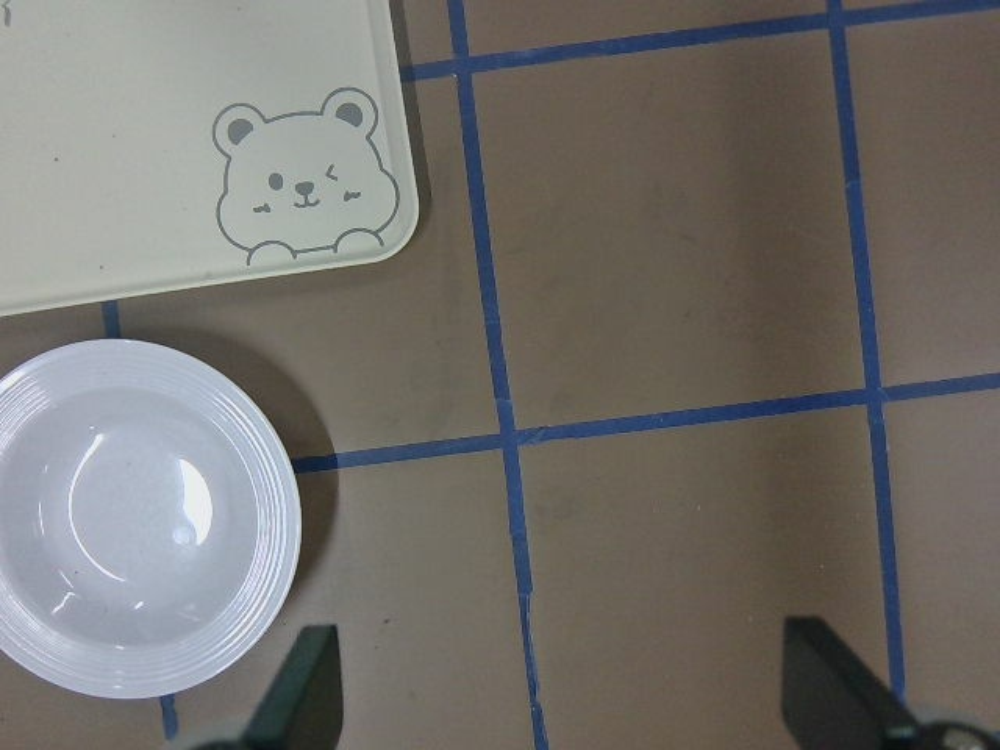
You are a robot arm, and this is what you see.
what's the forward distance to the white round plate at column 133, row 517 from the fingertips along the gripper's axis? 306 millimetres
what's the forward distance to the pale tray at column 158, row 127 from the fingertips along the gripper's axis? 319 millimetres
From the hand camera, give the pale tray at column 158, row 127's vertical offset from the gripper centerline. 180 millimetres up
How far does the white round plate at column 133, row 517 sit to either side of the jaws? 254 millimetres to the left
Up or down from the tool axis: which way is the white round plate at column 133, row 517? Down
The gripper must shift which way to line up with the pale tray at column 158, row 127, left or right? Left
